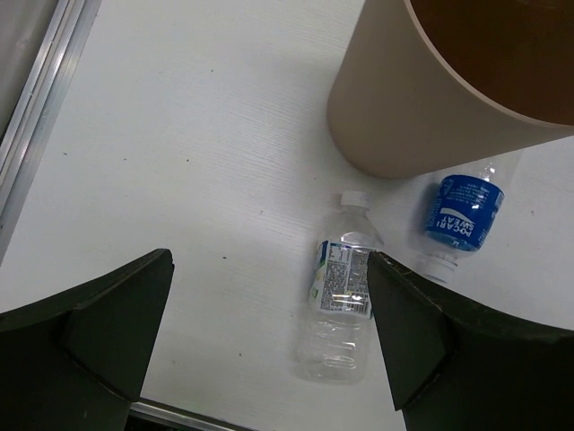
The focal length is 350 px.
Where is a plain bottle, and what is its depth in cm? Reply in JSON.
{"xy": [334, 347], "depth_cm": 36.3}
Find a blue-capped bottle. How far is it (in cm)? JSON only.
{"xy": [465, 206], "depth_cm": 36.9}
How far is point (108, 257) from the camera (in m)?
0.39
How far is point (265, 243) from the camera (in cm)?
40.8
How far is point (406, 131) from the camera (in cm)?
26.2
